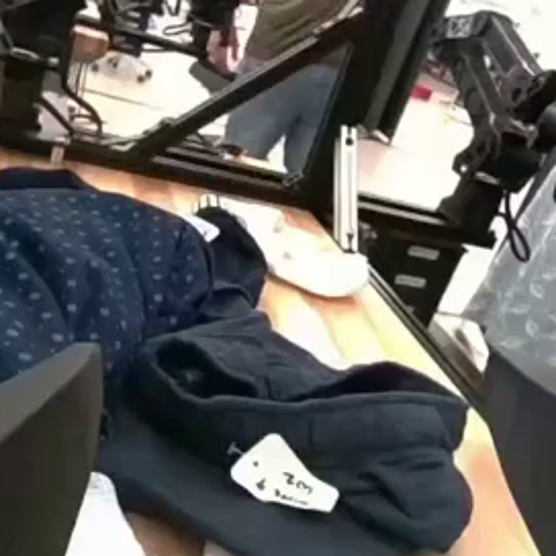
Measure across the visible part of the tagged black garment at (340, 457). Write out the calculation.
Physical size: about 19.3 cm
Opposite edges: (147, 343), (462, 529)
Apparent size = sqrt((462 - 147)^2 + (529 - 343)^2) = 366 px
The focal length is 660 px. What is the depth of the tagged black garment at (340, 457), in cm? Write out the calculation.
Depth = focal length * physical size / apparent size = 660 * 19.3 / 366 = 34.8 cm
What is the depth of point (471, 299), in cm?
325.1
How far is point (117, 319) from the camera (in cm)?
37.4
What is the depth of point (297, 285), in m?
0.634
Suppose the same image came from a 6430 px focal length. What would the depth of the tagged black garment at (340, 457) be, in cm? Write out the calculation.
Depth = focal length * physical size / apparent size = 6430 * 19.3 / 366 = 339.1 cm
